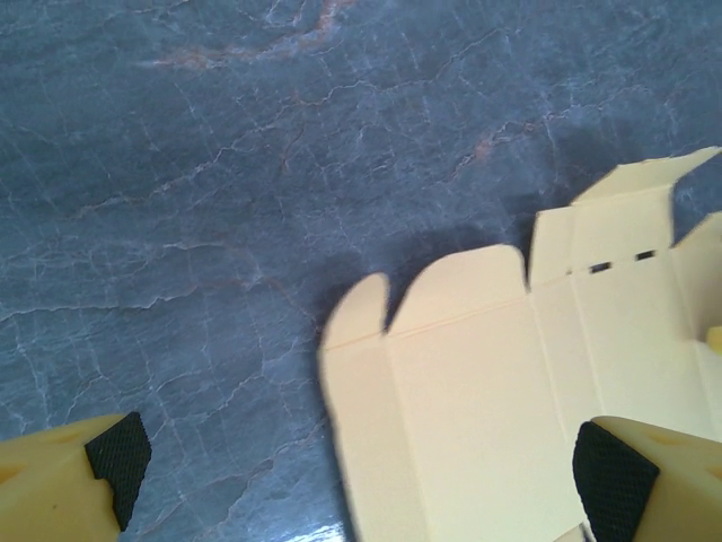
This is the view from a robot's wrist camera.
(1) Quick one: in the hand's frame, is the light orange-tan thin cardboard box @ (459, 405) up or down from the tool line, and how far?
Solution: 9.3cm down.
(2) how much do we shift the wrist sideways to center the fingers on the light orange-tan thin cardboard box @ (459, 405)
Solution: 5.2cm to the right.
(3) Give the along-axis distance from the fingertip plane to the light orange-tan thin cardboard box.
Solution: Approx. 11.1cm.
